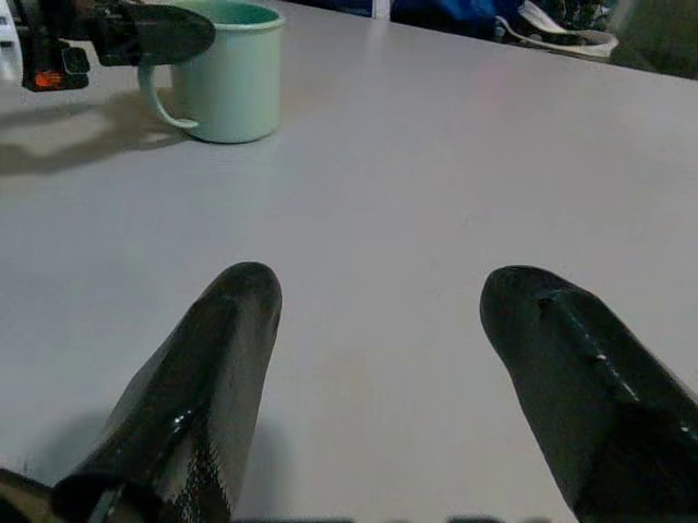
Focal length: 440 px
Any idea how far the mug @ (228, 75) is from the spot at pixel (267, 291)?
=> approximately 23.6 centimetres
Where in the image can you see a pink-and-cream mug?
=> pink-and-cream mug not found
